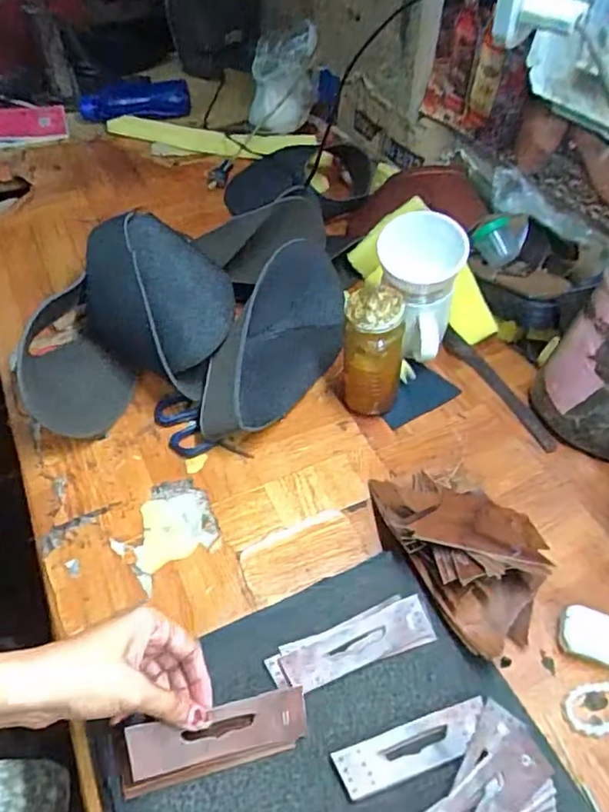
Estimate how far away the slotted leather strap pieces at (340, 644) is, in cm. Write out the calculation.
Endpoints: (271, 678), (428, 612)
Real size ≈ 13.5 cm
Apparent size = sqrt((428 - 271)^2 + (678 - 612)^2) = 170 px
Focal length ≈ 600 px
Distance from the camera = focal length * real size / apparent size = 600 * 13.5 / 170 = 47.6 cm
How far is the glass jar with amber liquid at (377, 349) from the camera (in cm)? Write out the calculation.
Endpoints: (376, 284), (371, 416)
Real size ≈ 14.1 cm
Apparent size = sqrt((376 - 371)^2 + (416 - 284)^2) = 132 px
Distance from the camera = focal length * real size / apparent size = 600 * 14.1 / 132 = 64.1 cm
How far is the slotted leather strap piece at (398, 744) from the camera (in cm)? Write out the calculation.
Endpoints: (333, 765), (482, 704)
Real size ≈ 11.4 cm
Apparent size = sqrt((482 - 333)^2 + (765 - 704)^2) = 161 px
Distance from the camera = focal length * real size / apparent size = 600 * 11.4 / 161 = 42.5 cm
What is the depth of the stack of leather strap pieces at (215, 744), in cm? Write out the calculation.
Endpoints: (123, 765), (305, 709)
Real size ≈ 13.5 cm
Apparent size = sqrt((305 - 123)^2 + (765 - 709)^2) = 190 px
Distance from the camera = focal length * real size / apparent size = 600 * 13.5 / 190 = 42.6 cm
